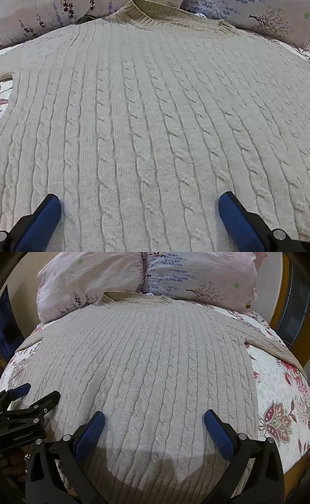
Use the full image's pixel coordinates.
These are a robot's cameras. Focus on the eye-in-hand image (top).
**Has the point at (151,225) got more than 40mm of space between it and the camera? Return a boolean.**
True

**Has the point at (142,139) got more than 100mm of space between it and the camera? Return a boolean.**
True

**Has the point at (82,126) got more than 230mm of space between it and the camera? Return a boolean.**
False

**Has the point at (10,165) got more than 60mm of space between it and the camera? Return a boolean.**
True

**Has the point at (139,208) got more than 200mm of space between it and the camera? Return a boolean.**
False

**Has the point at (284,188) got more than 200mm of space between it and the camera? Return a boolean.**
False

